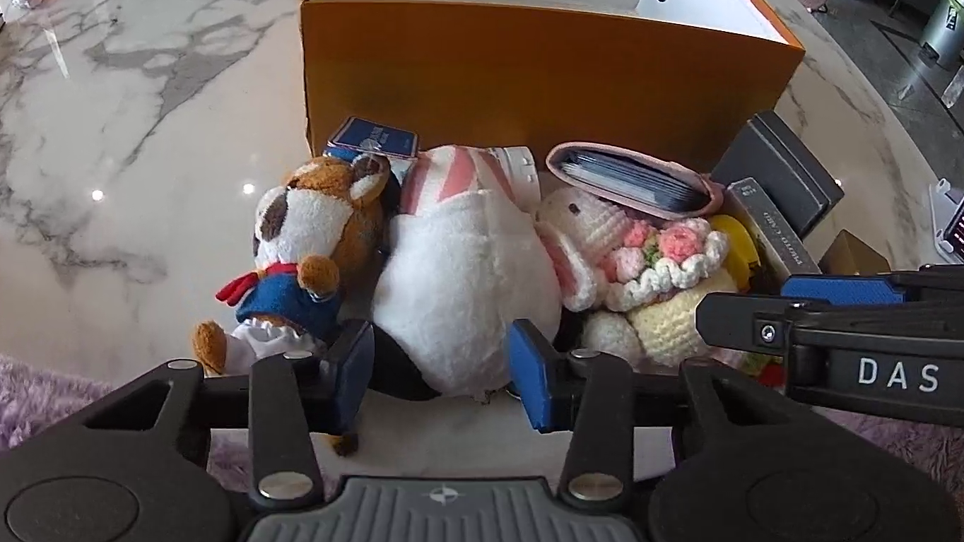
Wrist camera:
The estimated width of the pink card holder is 26 millimeters.
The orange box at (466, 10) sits 233 millimeters from the camera.
